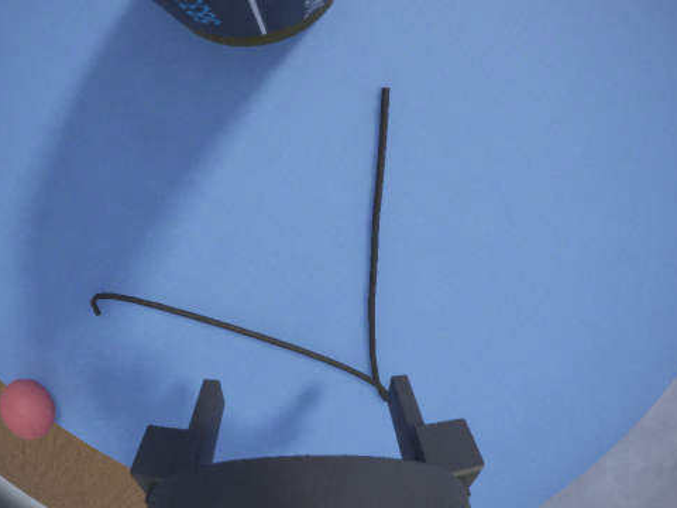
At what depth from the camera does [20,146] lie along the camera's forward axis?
0.099 m

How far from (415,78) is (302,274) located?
93mm

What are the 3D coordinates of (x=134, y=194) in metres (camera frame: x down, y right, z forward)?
(-0.025, -0.084, 0.117)

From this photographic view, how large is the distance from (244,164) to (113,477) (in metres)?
2.548

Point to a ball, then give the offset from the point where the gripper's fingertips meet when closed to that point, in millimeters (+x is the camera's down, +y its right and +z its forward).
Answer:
(27, 408), offset (47, -175, 8)

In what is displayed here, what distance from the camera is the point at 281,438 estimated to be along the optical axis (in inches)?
7.03

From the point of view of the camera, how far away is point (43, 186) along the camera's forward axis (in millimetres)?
108

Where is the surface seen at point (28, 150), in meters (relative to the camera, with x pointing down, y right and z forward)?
(-0.050, -0.143, 0.101)

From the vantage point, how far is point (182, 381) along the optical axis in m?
0.155

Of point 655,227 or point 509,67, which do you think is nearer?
point 509,67

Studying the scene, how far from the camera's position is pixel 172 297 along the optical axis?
136mm

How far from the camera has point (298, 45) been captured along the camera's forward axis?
0.345ft

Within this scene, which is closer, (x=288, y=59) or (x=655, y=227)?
(x=288, y=59)

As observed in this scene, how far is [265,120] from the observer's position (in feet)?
0.376

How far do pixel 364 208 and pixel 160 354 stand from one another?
0.409 ft

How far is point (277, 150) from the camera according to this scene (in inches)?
4.69

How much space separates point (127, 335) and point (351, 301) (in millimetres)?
115

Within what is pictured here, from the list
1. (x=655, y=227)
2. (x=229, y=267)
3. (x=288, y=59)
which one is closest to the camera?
(x=288, y=59)
